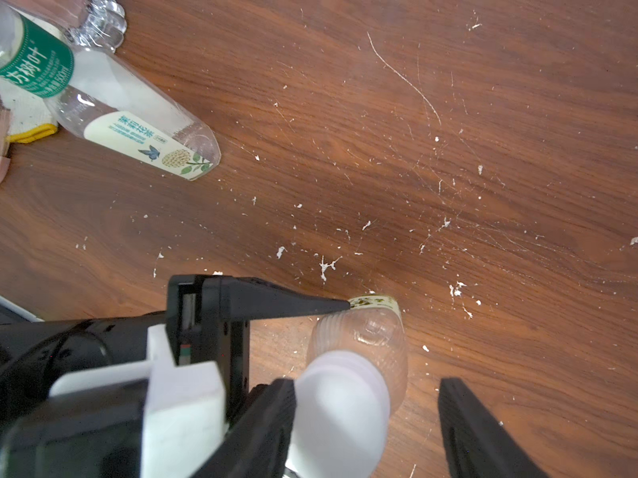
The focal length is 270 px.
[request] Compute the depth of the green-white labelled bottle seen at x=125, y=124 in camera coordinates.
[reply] Depth: 25.9 cm.
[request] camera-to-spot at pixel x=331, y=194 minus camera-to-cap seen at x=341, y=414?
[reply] It's 22.7 cm deeper.
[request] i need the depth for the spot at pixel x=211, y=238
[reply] The camera is 35.4 cm from the spot at pixel x=211, y=238.
